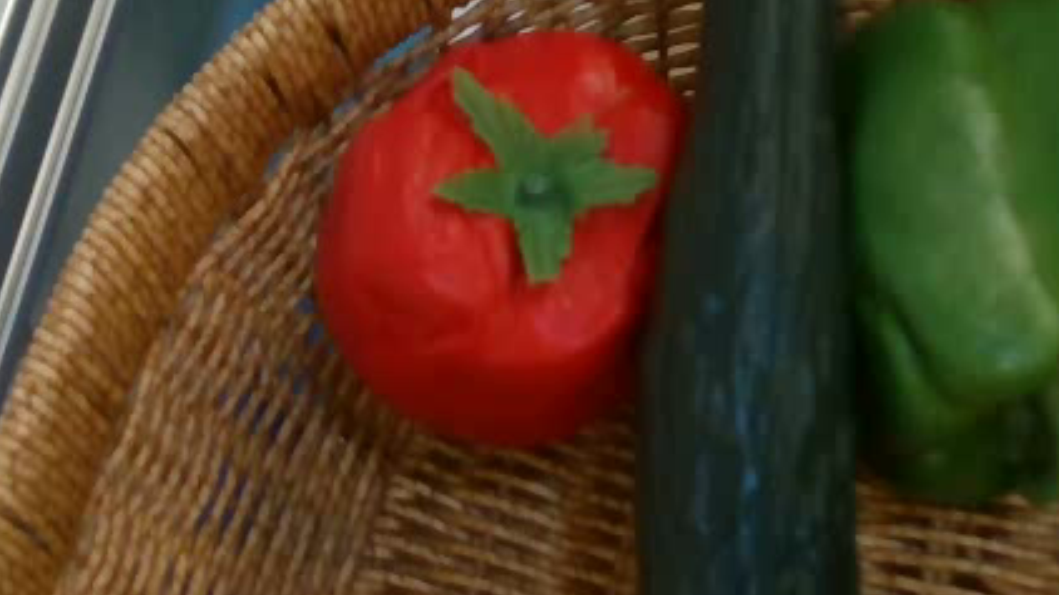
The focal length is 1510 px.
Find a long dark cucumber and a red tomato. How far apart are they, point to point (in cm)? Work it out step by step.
Long dark cucumber: at (751, 485), depth ≈ 22.6 cm
Red tomato: at (485, 247), depth ≈ 25.3 cm
Offset across the image ≈ 5.6 cm
Depth offset = 25.3 - 22.6 = 2.7 cm
Total distance = sqrt(offset across the image^2 + depth offset^2) = sqrt(5.6^2 + 2.7^2) = 6.2 cm
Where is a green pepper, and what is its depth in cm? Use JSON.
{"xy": [1035, 272], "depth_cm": 24.0}
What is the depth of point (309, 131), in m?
0.29
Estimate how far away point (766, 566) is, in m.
0.22
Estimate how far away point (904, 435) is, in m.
0.25
